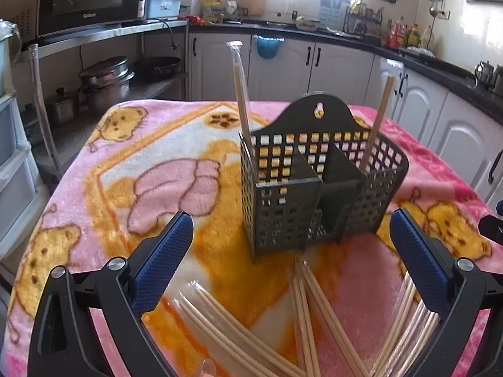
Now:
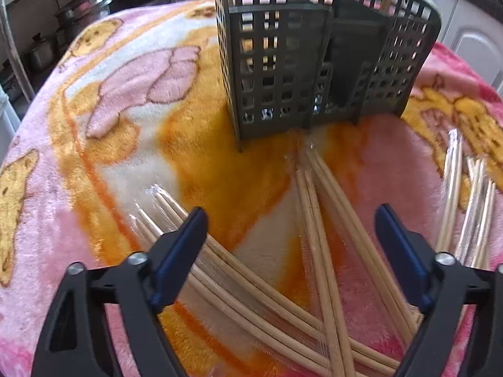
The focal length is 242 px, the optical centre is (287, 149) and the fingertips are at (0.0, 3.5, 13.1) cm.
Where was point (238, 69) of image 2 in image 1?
[258, 216]
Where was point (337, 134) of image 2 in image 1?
[324, 252]
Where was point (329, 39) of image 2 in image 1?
[320, 196]
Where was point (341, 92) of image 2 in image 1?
[329, 221]
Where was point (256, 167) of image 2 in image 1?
[265, 275]
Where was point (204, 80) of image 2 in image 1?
[225, 199]
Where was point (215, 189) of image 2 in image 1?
[237, 288]
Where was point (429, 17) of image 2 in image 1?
[400, 163]
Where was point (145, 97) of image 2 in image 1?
[178, 206]
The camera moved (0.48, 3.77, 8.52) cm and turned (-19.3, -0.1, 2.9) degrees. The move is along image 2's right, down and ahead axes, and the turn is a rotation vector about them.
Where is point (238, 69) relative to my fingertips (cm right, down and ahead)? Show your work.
Same point in image 1: (258, 216)
Lens distortion: too large to triangulate
Estimated depth ≈ 13.9 cm
Right of the camera ≈ -3.0 cm
Down from the camera ≈ -4.8 cm
From the fingertips = (right, down, depth) − fingertips = (-3.0, -4.8, 13.9) − (0.0, 3.5, 13.1) = (-3.0, -8.3, 0.8) cm
Between the fingers? no
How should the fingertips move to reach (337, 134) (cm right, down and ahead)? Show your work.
Same point in image 1: (324, 252)
Lens distortion: too large to triangulate
Estimated depth ≈ 20.4 cm
Right of the camera = (x − centre x) × depth / focal length = (337 − 287) × 20.4 / 242 = 4.2 cm
Down from the camera = (y − centre y) × depth / focal length = (134 − 149) × 20.4 / 242 = -1.3 cm
From the fingertips = (right, down, depth) − fingertips = (4.2, -1.3, 20.4) − (0.0, 3.5, 13.1) = (4.2, -4.8, 7.3) cm
Between the fingers? no
